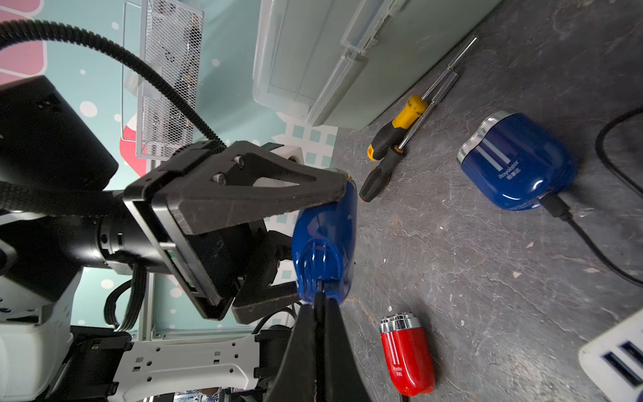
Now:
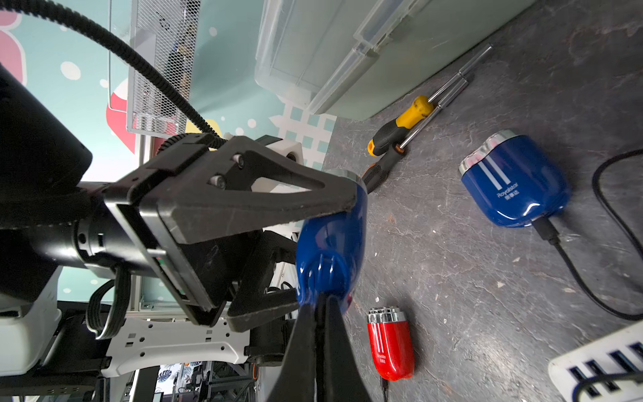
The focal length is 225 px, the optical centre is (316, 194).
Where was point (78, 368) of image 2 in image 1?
[85, 395]
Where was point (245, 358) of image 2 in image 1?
[255, 381]
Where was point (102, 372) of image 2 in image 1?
[109, 399]
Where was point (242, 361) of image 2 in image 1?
[253, 385]
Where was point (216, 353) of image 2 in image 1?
[225, 376]
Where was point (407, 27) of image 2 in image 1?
[390, 29]
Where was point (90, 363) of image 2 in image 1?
[96, 389]
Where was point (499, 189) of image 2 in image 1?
[500, 170]
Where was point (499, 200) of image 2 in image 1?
[501, 181]
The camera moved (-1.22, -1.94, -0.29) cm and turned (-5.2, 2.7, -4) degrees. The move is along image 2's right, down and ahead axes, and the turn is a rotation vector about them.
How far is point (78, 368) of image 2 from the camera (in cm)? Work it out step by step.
Same point in image 1: (85, 395)
Lens distortion: small, but non-square pixels can throw off triangulation
Depth by eye ≈ 28.3 cm
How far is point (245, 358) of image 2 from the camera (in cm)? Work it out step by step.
Same point in image 1: (255, 381)
Lens distortion: small, but non-square pixels can throw off triangulation
Depth by eye ≈ 36.9 cm
